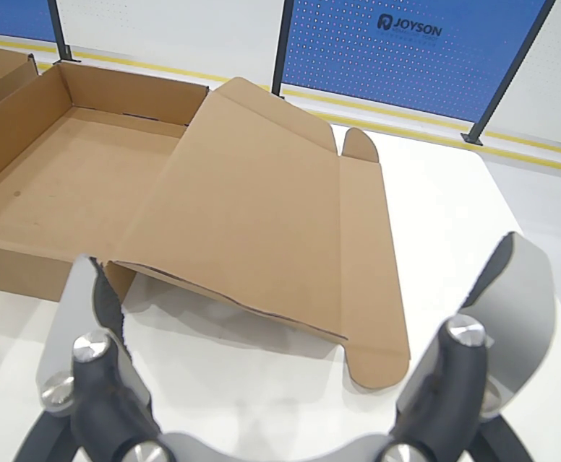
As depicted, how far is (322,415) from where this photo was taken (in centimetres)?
26.6

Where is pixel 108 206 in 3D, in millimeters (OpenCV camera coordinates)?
(-190, -27, 382)

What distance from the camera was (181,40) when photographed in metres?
2.276

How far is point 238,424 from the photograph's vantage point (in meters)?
0.252

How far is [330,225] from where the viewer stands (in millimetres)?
398

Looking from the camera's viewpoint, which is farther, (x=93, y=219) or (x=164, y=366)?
(x=93, y=219)

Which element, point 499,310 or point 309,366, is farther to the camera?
point 309,366

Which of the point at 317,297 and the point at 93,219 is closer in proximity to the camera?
the point at 317,297

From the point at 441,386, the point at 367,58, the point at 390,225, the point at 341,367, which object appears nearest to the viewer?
the point at 441,386

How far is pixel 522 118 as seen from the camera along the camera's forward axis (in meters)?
2.328

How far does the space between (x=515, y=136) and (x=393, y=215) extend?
271.4 cm

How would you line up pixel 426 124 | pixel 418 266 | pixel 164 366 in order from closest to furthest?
pixel 164 366 → pixel 418 266 → pixel 426 124

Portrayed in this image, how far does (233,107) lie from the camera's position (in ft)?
1.514

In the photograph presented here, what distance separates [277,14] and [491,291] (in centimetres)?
244.0

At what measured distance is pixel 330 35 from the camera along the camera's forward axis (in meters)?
2.169

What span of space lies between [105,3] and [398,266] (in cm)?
260.1

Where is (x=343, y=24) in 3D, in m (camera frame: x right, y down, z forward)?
(0.392, -1.264, 2.116)

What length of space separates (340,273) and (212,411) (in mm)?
179

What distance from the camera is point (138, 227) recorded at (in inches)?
11.15

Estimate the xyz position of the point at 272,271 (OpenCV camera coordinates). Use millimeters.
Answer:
(-7, 36, 308)

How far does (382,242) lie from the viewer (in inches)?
15.95

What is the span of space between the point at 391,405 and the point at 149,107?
48.4 cm

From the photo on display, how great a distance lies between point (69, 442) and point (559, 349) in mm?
437
